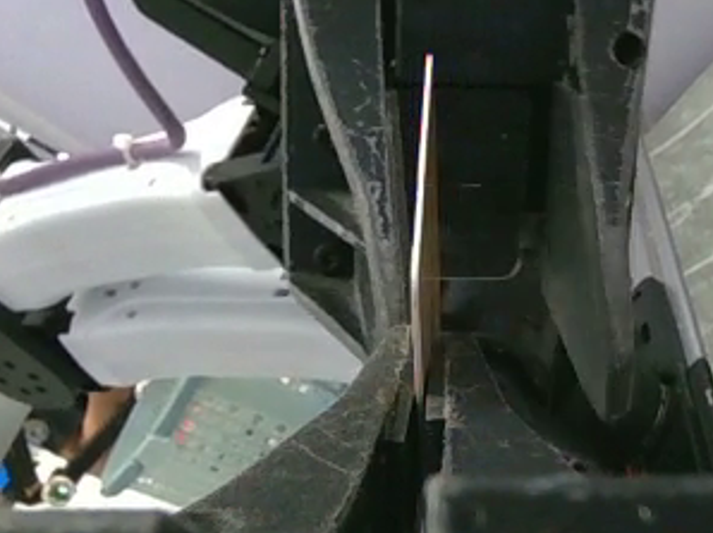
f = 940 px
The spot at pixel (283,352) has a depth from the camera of 46.9 centimeters.
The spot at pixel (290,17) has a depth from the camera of 21.4 centimeters.
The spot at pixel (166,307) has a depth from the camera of 47.6 centimeters.
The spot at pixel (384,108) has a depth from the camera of 19.5 centimeters.
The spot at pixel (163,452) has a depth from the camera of 87.6 centimeters.
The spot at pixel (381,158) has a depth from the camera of 18.9 centimeters.
